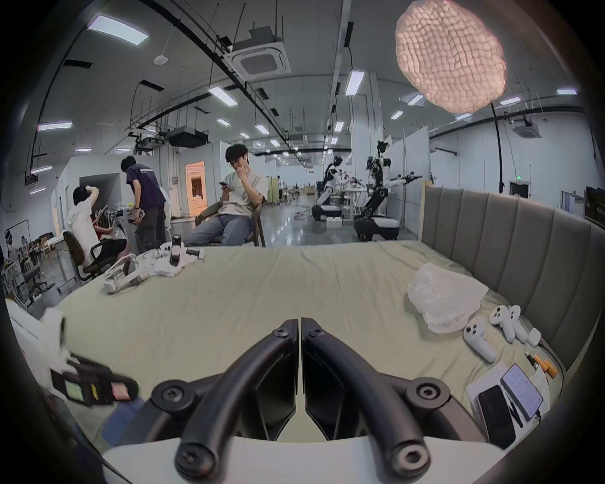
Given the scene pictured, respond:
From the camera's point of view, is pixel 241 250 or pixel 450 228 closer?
pixel 450 228

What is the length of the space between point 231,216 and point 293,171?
6.182 meters

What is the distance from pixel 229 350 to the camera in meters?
0.339

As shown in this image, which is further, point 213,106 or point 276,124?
point 276,124

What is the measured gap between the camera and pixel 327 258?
2.782ft

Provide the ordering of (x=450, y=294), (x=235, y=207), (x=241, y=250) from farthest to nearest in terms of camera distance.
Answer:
1. (x=235, y=207)
2. (x=241, y=250)
3. (x=450, y=294)

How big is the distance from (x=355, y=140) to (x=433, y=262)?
5.718 metres

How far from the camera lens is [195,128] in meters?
5.363

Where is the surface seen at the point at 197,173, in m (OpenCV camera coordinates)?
(-4.422, -2.898, 6.329)

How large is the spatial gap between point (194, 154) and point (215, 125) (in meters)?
1.507

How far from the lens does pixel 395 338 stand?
35.2 cm

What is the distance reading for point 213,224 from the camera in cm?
142.4

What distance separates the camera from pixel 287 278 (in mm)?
673

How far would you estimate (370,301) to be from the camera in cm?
50.1

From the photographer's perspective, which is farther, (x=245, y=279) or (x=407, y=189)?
(x=407, y=189)

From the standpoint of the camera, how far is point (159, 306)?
1.508 ft

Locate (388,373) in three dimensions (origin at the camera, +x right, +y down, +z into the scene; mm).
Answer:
(170, 258, 265)

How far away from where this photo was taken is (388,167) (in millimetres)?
2173

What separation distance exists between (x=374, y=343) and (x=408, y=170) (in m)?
3.319

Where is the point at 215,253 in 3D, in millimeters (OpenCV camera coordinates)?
(-504, 63, 958)

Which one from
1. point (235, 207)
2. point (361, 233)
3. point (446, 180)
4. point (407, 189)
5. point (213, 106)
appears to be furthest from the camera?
point (446, 180)

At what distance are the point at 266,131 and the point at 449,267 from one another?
806.0 cm

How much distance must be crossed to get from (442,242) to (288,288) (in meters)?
0.811
